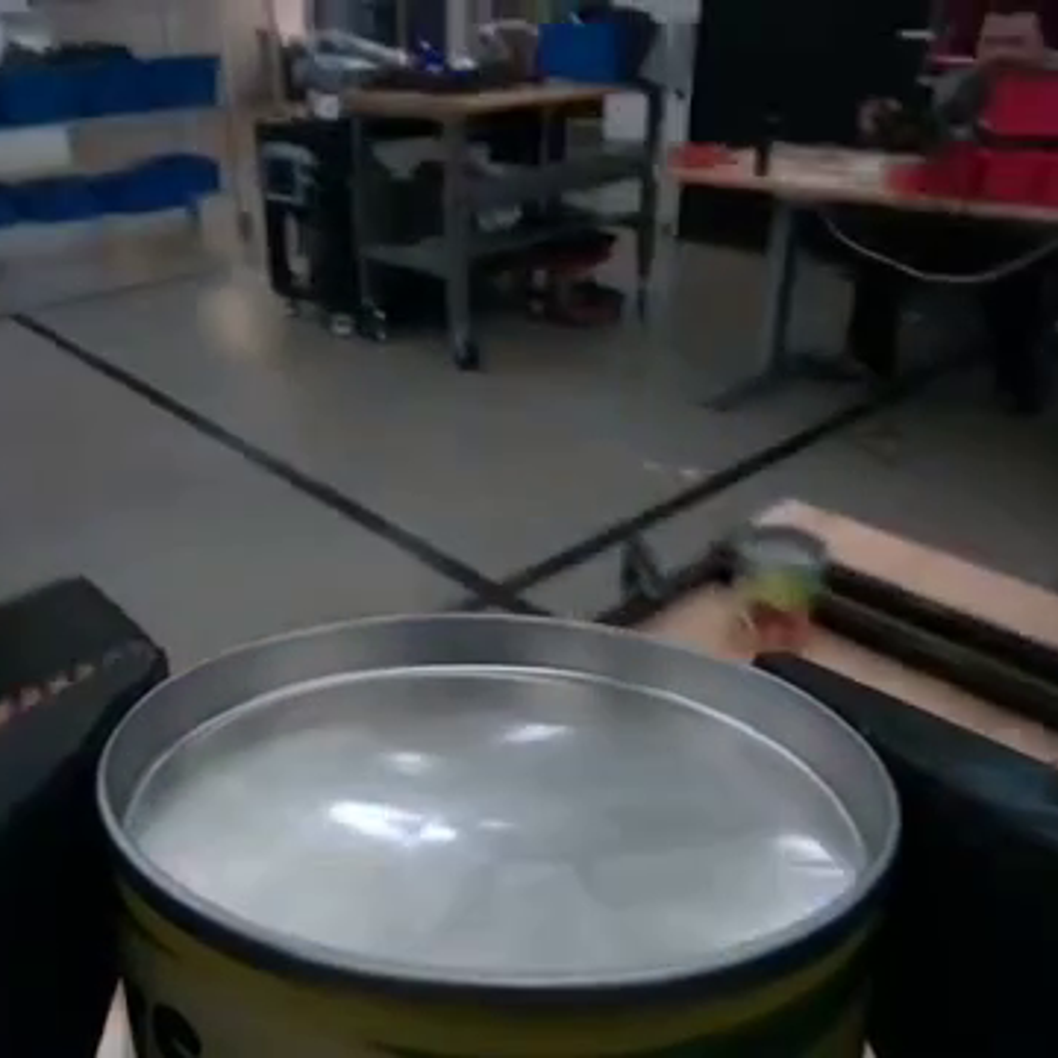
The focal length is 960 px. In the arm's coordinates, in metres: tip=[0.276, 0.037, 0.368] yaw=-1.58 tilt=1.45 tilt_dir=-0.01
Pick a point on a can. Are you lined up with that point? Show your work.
Can: pixel (495, 824)
Going straight down, the gripper lands at: (479, 703)
Offset right in the image: about -0.001 m
Offset up in the image: about -0.020 m
Image right, in the arm's axes = (cos(yaw), sin(yaw)) = (cos(-1.58), sin(-1.58)) = (-0.009, -1.000)
Image up, in the arm's axes = (-sin(yaw), cos(yaw)) = (1.000, -0.009)
Move = offset right * image right + offset up * image up = -0.001 * (-0.009, -1.000) + (-0.020) * (1.000, -0.009) = (-0.020, 0.001) m
Target = tip + move = (0.276, 0.037) + (-0.020, 0.001) = (0.256, 0.038) m
Distance to move = sqrt((-0.020)^2 + 0.001^2) = 0.02002 m
Lined up (within 0.02 m)? 0.02002 >= 0.02, so no
